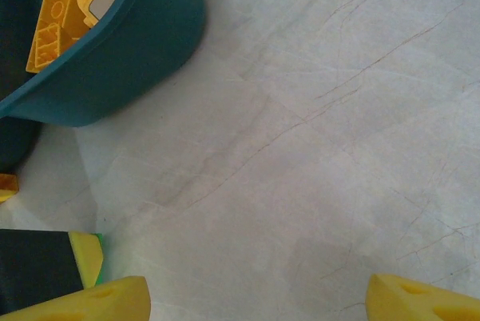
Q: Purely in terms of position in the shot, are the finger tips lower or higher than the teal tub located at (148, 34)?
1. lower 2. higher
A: 1. lower
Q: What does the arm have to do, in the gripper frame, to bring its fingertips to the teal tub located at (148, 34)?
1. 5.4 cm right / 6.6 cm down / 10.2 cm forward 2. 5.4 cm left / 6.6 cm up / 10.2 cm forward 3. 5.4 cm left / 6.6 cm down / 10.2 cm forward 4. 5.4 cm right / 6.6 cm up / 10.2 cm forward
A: 2. 5.4 cm left / 6.6 cm up / 10.2 cm forward
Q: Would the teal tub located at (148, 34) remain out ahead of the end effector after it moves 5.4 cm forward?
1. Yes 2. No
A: 1. Yes
